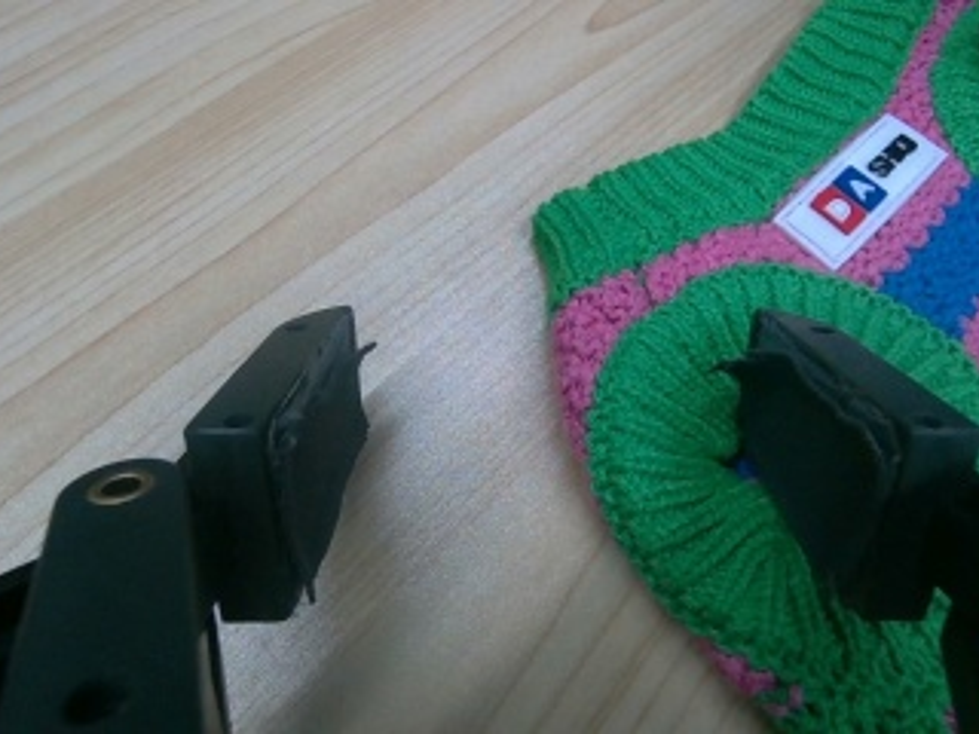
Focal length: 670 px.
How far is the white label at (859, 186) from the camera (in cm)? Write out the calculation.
Physical size ~ 1.4 cm
Opposite edges: (832, 159), (888, 215)
Size in pixels = sqrt((888 - 832)**2 + (215 - 159)**2) = 79 px
Distance from the camera = focal length * physical size / size in pixels = 670 * 1.4 / 79 = 11.9 cm
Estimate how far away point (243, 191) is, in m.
0.13
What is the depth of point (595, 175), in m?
0.13
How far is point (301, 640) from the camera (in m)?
0.09
